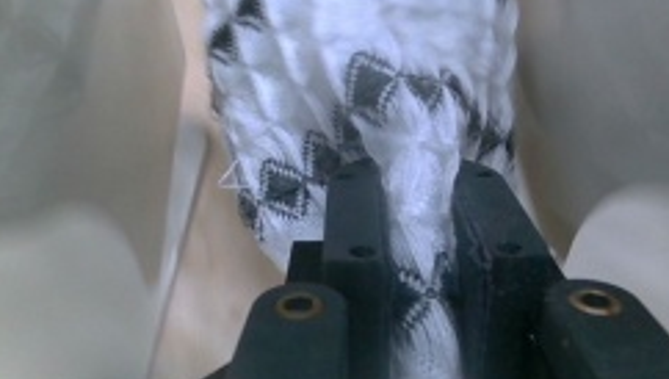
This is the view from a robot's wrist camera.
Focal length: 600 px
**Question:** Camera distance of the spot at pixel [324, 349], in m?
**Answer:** 0.06 m

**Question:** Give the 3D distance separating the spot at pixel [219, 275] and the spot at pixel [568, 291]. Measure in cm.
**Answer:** 11 cm

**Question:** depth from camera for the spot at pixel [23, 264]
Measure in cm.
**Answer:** 17 cm

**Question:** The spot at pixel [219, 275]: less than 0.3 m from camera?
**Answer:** yes

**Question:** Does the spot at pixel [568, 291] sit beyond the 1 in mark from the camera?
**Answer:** yes

